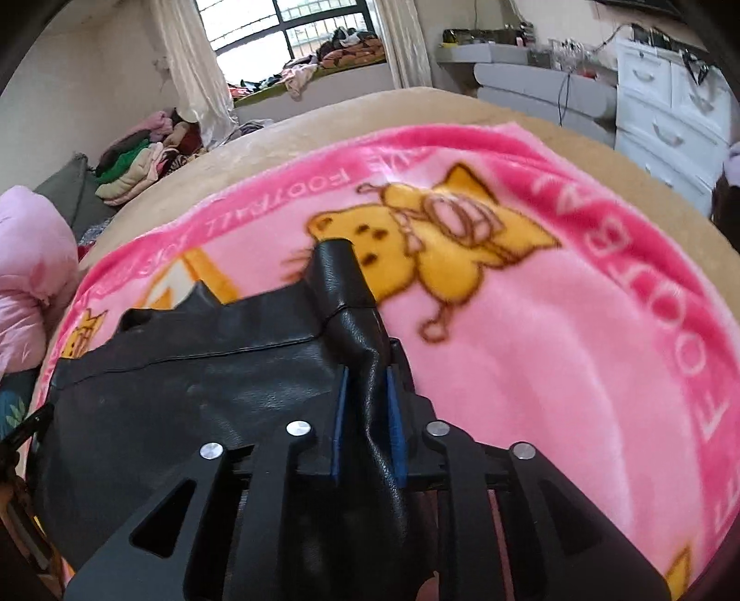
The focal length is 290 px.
Q: Is the blanket at (555, 370) out past 23 cm from the camera? Reply YES or NO.
A: NO.
Q: What's the camera's distance to the point at (317, 70) (centimeters)?
A: It's 180.7 cm away.
Q: Tell me how far it is between the blanket at (555, 370) and the point at (373, 532). Measure in centimeters.
A: Roughly 11.6 cm.
Q: Need to know the nearer one: the point at (373, 532) or the point at (385, 348).
A: Pretty sure it's the point at (373, 532).
Q: How far does the camera sit from the point at (424, 354) (centimeters)?
A: About 15.7 cm from the camera.
Q: What is the depth value of the point at (187, 109) (centimeters)?
A: I'd estimate 157.9 cm.
Q: The point at (317, 70) to the point at (187, 109), how far (centimeters)?
A: Best guess: 116.1 cm.
